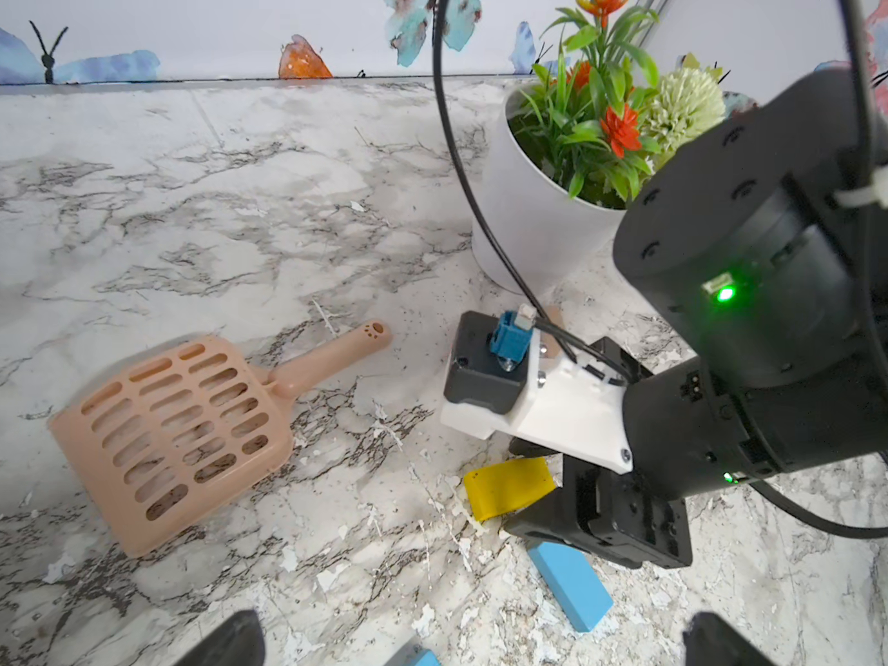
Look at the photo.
To aim the arm at the white pot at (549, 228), jog it 0.06 m right and 0.04 m up.
From the end effector fingertips to the peach slotted scoop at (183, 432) it is 0.21 m.
